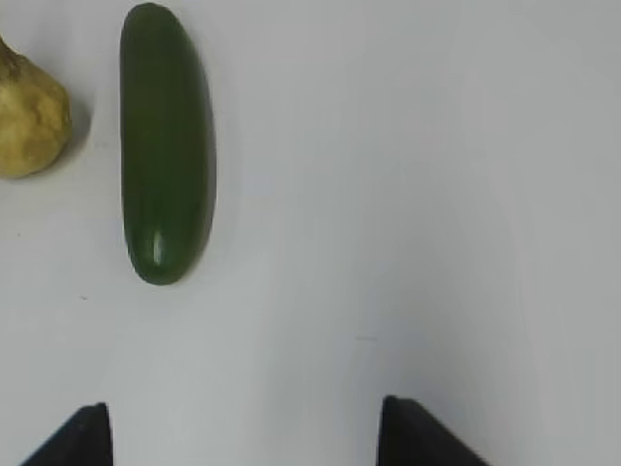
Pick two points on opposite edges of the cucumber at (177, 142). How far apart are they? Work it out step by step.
Actual size ≈ 5.4 cm
Edges: (122, 144), (214, 142)
Size in the image = √((214 - 122)² + (144 - 142)²) = 92 px
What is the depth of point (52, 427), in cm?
34.0
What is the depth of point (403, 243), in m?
0.358
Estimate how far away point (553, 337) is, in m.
0.333
